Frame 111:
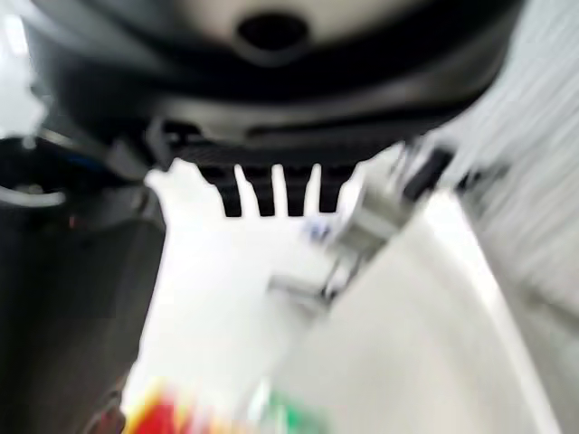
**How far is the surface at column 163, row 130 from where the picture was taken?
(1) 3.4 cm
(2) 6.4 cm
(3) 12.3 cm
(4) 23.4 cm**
(2) 6.4 cm

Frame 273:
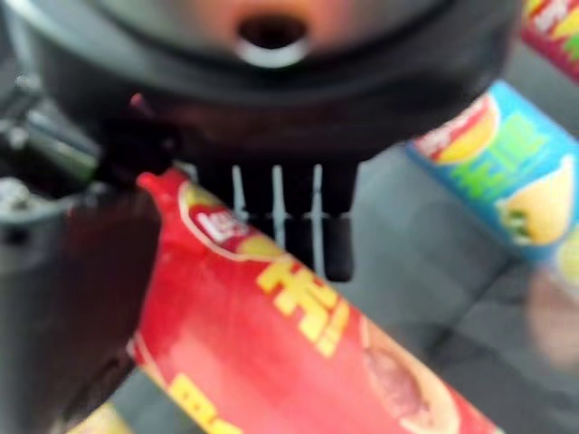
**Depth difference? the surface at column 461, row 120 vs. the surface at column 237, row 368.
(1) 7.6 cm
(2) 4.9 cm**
(1) 7.6 cm

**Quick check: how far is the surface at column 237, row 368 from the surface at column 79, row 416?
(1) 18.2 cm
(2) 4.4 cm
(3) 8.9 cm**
(2) 4.4 cm

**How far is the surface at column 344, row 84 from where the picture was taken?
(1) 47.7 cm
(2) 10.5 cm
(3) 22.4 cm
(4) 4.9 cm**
(4) 4.9 cm

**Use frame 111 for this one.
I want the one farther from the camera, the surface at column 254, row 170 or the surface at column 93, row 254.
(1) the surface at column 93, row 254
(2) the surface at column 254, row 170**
(2) the surface at column 254, row 170

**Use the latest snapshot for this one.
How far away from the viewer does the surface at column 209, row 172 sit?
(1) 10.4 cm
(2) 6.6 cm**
(1) 10.4 cm

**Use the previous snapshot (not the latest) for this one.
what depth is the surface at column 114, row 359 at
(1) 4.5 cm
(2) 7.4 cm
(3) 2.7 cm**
(2) 7.4 cm

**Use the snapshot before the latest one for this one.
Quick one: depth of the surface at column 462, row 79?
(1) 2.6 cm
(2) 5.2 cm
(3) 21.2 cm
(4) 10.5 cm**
(2) 5.2 cm

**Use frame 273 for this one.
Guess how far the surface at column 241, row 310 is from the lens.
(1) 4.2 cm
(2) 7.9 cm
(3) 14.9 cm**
(2) 7.9 cm

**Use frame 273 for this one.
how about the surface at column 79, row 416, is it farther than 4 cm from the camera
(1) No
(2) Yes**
(2) Yes

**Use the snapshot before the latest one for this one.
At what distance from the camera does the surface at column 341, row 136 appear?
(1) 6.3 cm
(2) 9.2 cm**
(1) 6.3 cm

